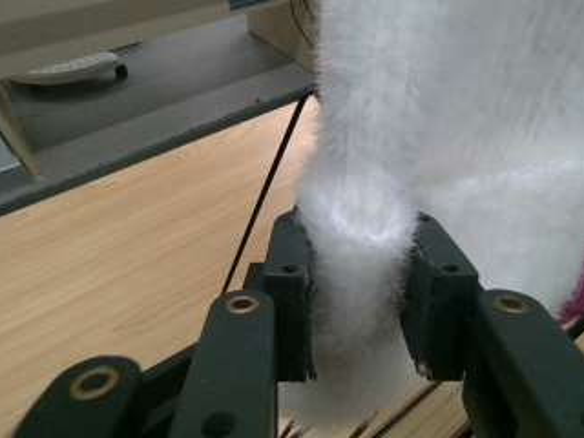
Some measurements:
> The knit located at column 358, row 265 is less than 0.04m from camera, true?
No.
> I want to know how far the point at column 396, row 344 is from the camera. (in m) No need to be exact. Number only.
0.10
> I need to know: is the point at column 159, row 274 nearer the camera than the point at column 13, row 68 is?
Yes.
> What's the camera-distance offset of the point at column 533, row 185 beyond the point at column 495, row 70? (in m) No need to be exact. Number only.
0.03
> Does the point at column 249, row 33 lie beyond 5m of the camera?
No.
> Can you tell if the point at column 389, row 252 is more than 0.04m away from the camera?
Yes.
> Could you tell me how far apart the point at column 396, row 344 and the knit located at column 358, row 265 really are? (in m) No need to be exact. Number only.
0.03
